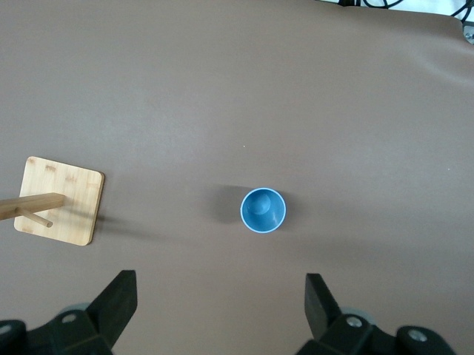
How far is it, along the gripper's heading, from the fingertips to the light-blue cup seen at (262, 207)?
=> 432 millimeters
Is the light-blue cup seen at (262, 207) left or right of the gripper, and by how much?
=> right by 58 millimeters
